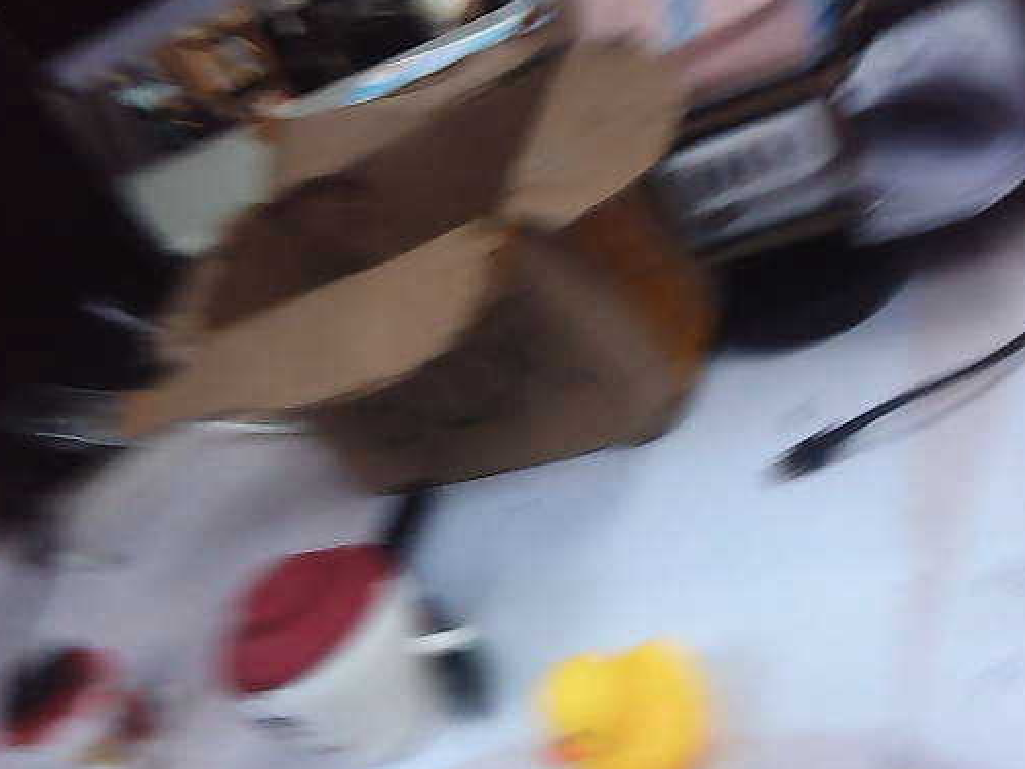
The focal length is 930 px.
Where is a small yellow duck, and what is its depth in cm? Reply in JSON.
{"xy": [632, 722], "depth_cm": 26.3}
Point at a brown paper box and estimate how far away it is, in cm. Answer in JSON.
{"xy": [472, 316], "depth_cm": 32.3}
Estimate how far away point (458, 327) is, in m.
0.324
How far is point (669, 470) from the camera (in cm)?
40.6
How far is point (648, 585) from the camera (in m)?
0.350
